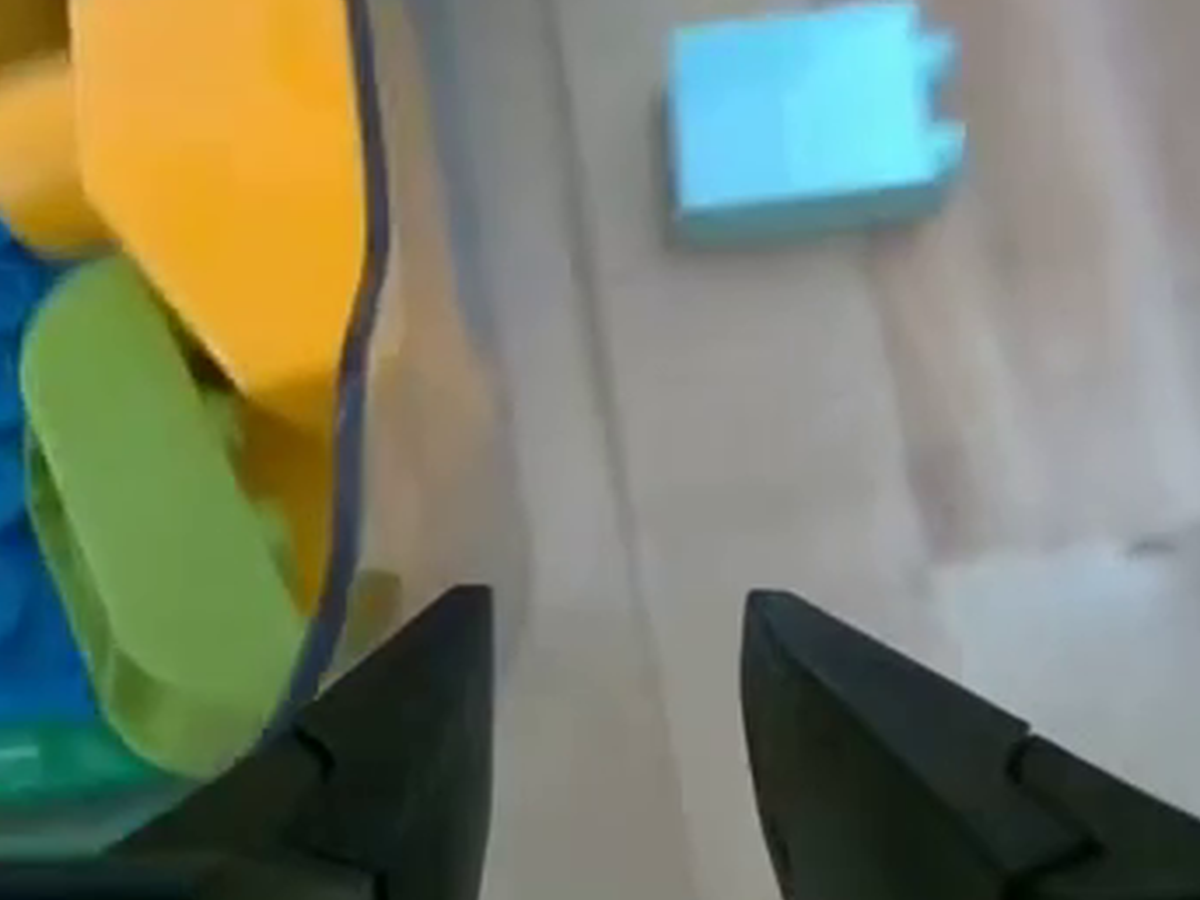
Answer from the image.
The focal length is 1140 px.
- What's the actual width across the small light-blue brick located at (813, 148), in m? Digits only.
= 0.040
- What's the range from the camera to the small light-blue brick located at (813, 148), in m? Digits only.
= 0.178
